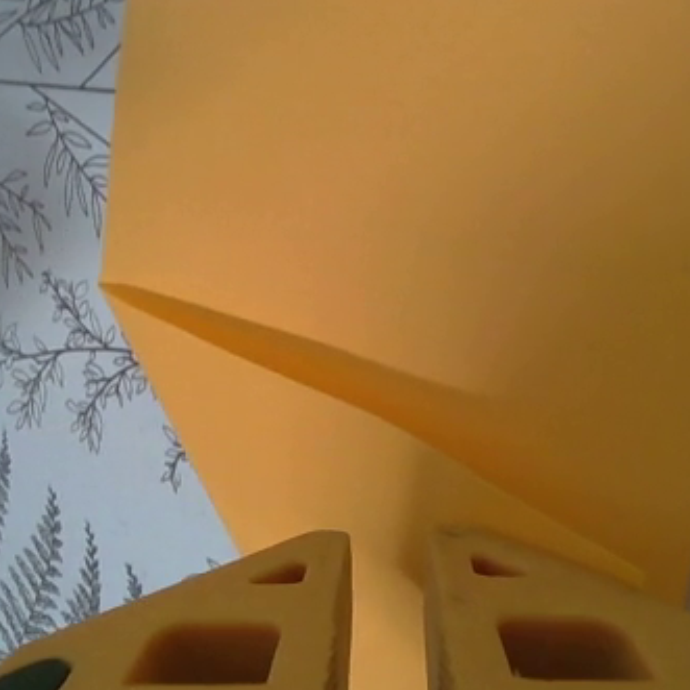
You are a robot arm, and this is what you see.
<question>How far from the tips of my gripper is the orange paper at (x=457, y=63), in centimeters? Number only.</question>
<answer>6.1</answer>
